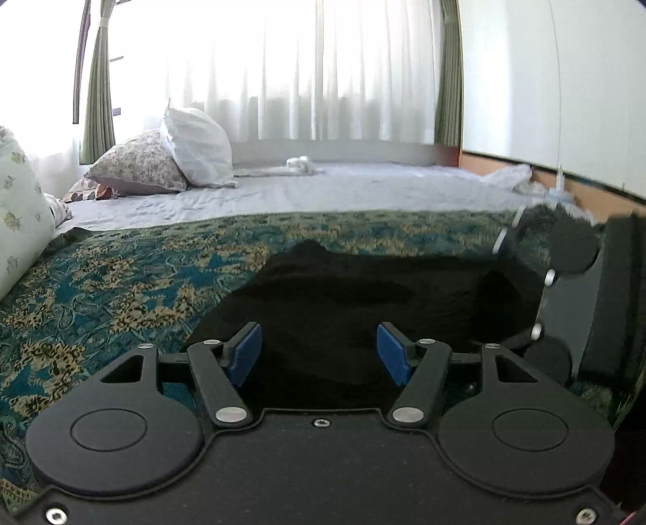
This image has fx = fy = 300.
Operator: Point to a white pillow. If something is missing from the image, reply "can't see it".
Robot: (198, 150)
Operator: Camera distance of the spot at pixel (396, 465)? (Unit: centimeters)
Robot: 4.5 cm
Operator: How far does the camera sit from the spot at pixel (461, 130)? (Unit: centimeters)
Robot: 170.2 cm
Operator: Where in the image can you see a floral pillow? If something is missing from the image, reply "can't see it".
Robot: (137, 162)
